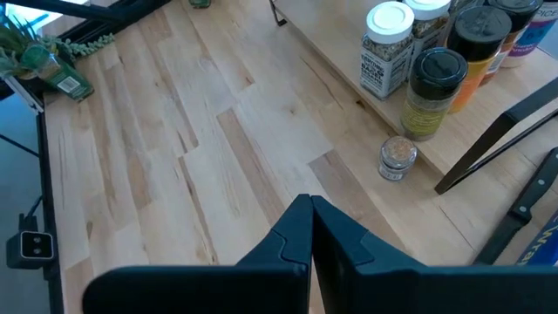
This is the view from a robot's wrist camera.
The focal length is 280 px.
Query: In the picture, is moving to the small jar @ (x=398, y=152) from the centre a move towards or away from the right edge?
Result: towards
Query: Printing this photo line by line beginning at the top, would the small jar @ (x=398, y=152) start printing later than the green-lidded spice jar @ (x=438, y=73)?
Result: yes
